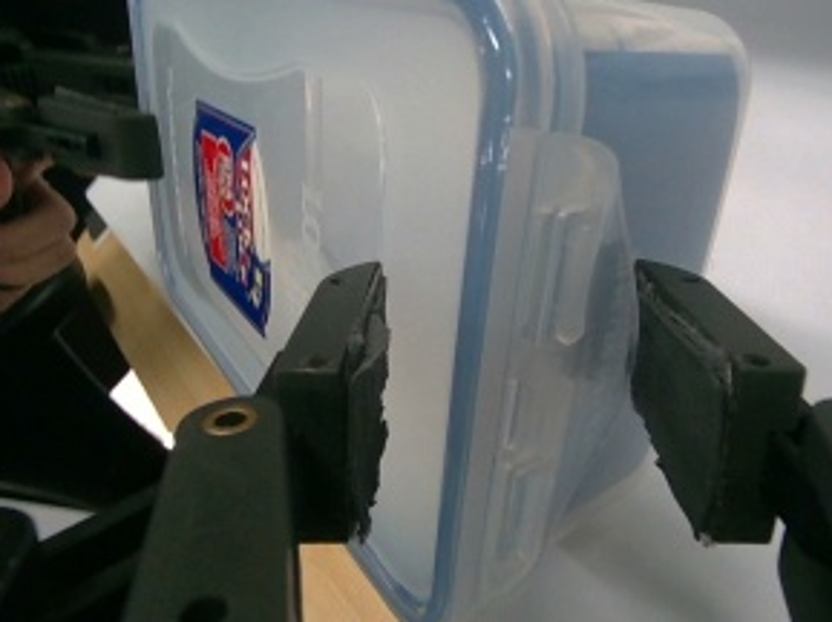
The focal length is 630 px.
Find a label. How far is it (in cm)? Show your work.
Location: (223, 148)
Endpoints: (221, 111), (240, 309)
Size in pixels = sqrt((240 - 221)**2 + (309 - 111)**2) = 199 px
Physical size ~ 6.6 cm
Distance = focal length * physical size / size in pixels = 630 * 6.6 / 199 = 20.9 cm
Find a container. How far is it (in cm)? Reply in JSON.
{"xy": [416, 105], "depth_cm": 9.6}
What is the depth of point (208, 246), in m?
0.226
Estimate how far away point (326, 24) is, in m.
0.122
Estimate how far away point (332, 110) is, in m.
0.131
